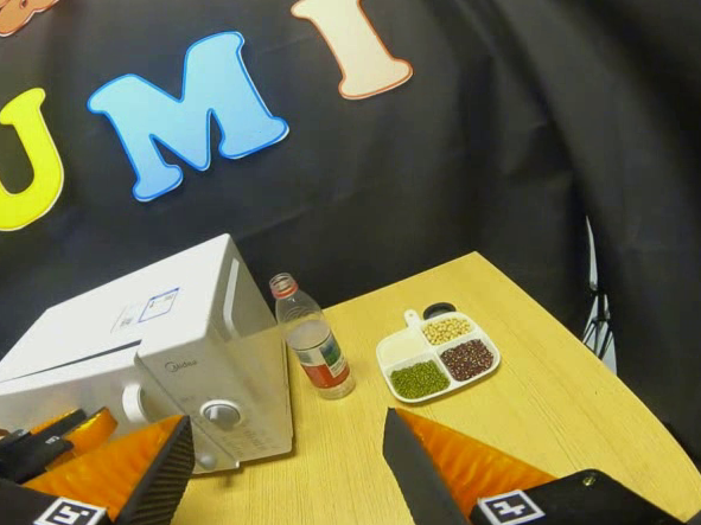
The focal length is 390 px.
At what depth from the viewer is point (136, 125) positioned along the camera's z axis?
605 mm

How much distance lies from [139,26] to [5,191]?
0.50 meters

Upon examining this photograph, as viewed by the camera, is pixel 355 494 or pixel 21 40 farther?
pixel 21 40

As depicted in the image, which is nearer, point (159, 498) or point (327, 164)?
point (159, 498)

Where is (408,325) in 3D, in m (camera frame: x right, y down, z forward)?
(0.092, 0.110, 0.579)

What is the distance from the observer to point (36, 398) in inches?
11.51

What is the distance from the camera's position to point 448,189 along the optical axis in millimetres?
742

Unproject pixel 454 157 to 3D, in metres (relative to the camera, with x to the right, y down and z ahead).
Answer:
(0.217, -0.237, 0.722)

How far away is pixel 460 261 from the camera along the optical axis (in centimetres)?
74.3

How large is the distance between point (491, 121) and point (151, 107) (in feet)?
2.23

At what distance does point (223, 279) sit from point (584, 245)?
74.5 centimetres

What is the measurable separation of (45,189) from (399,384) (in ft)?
2.58

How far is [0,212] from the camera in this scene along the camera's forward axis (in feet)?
1.82

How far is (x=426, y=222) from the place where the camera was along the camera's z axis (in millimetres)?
764

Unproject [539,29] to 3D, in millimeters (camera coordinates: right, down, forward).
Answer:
(393, -497, 531)

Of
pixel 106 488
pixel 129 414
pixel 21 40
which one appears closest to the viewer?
pixel 106 488

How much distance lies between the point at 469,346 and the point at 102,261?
71.6 cm

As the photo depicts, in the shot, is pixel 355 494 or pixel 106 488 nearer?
pixel 106 488

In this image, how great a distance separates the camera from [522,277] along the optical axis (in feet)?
2.58

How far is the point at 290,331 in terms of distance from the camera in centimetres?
43.5

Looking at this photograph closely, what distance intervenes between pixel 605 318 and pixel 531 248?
0.26 meters

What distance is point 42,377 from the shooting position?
30.1 cm

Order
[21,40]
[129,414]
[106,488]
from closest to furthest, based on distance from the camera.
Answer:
[106,488], [129,414], [21,40]
